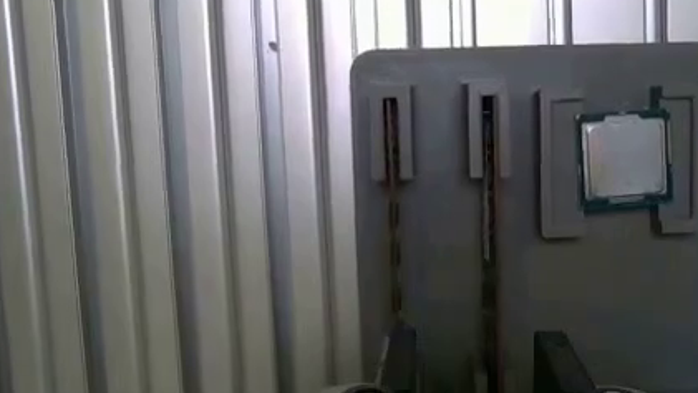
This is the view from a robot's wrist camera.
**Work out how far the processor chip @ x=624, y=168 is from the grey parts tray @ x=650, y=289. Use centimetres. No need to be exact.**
I'd say 5 centimetres.

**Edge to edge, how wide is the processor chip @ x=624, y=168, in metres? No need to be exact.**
Something like 0.03 metres.

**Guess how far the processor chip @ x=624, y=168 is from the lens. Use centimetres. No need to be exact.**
About 25 centimetres.

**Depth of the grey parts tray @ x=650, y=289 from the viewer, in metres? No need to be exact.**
It's roughly 0.27 metres from the lens.

